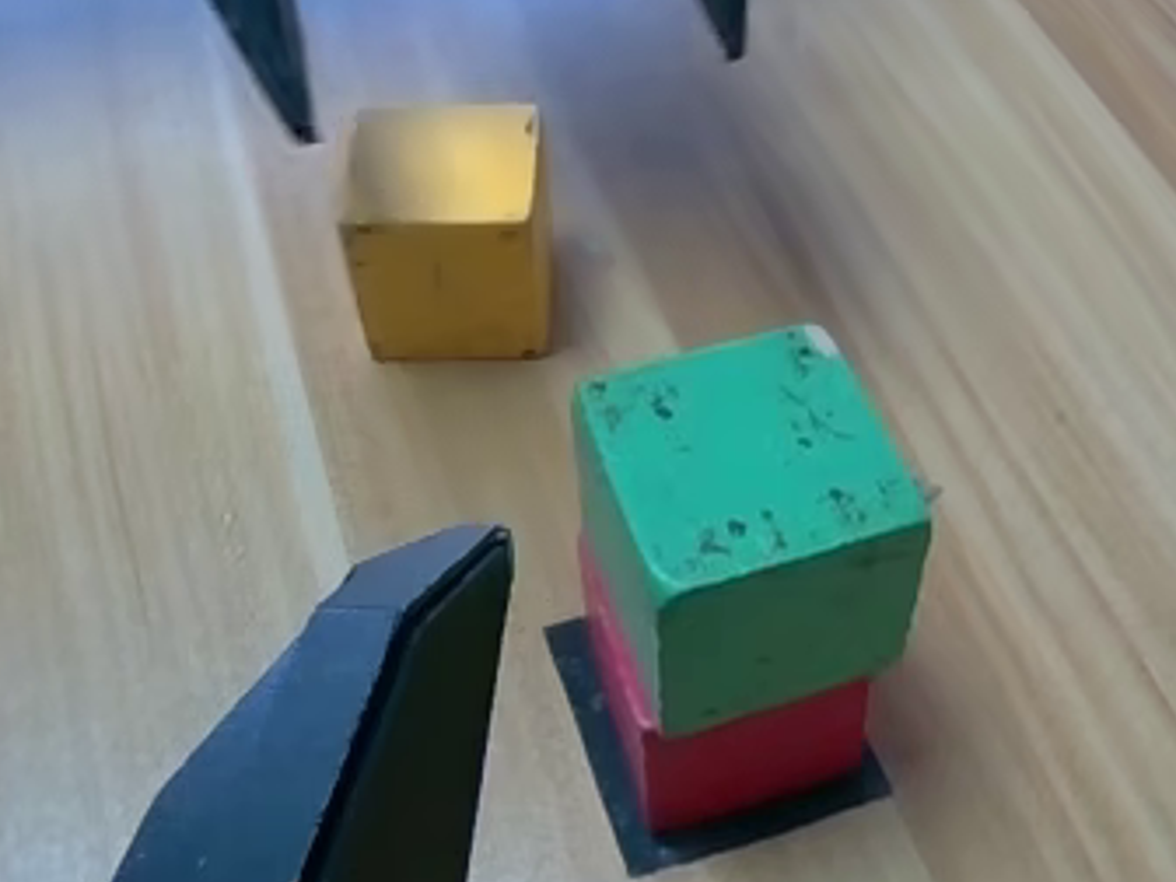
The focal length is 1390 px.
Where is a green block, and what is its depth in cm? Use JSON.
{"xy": [754, 516], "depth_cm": 19.1}
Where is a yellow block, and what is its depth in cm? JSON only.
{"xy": [446, 236], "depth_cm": 27.8}
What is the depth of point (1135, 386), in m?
0.316
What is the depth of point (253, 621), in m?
0.262
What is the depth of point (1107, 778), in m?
0.254
